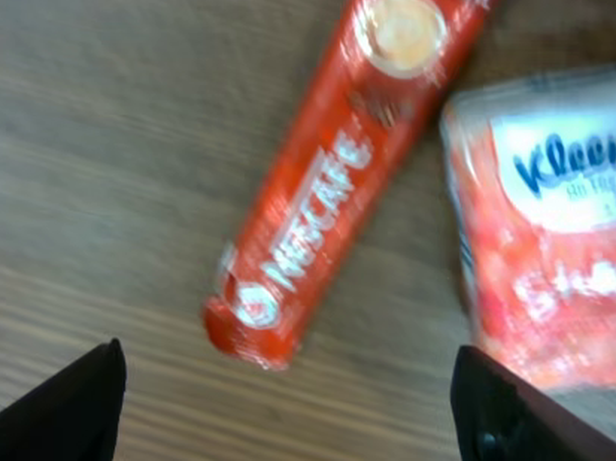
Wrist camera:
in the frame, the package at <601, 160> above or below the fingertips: Above.
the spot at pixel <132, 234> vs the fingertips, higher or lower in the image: Higher.
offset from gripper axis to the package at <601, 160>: Right 61 mm; up 38 mm.
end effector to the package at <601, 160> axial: 16 mm.
